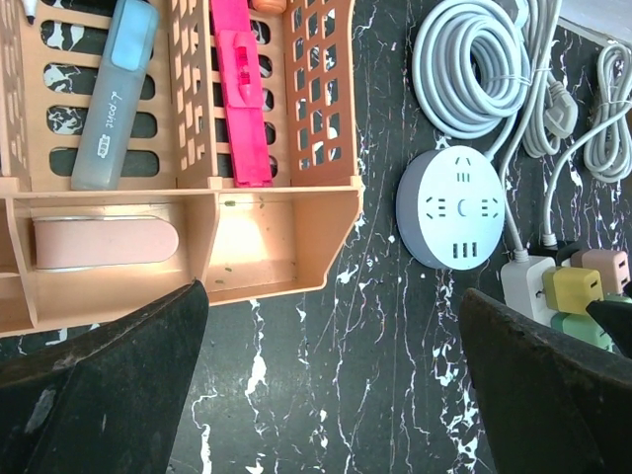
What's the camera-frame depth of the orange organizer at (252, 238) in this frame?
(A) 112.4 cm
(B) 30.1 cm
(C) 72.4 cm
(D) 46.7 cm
B

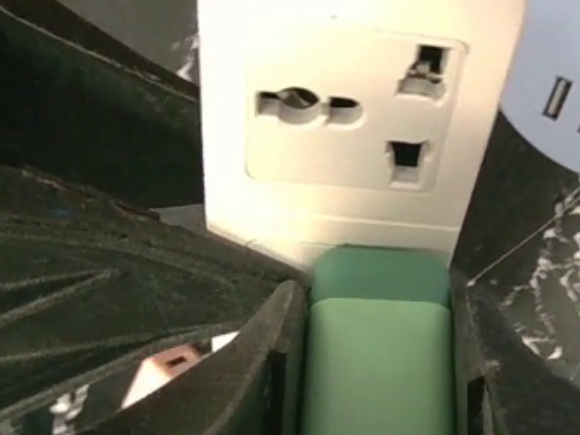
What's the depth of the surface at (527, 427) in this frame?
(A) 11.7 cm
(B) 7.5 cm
B

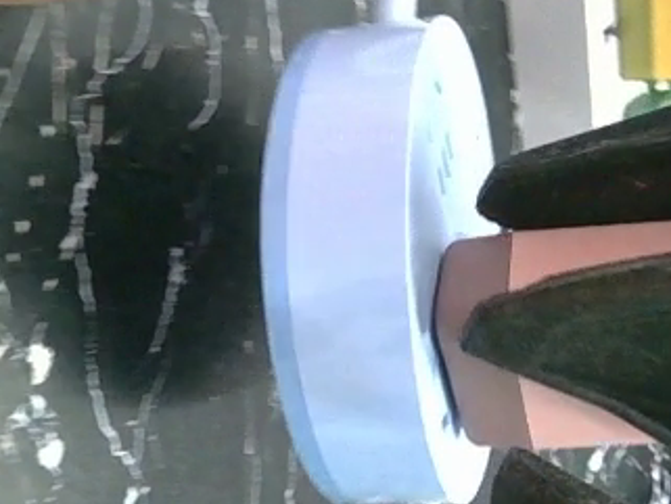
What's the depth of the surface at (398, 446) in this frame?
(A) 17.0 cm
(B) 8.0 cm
A

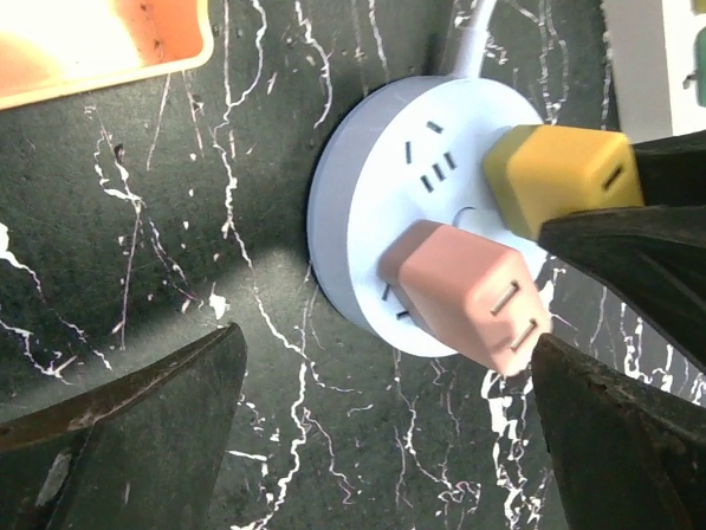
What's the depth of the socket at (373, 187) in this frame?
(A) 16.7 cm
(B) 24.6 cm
A

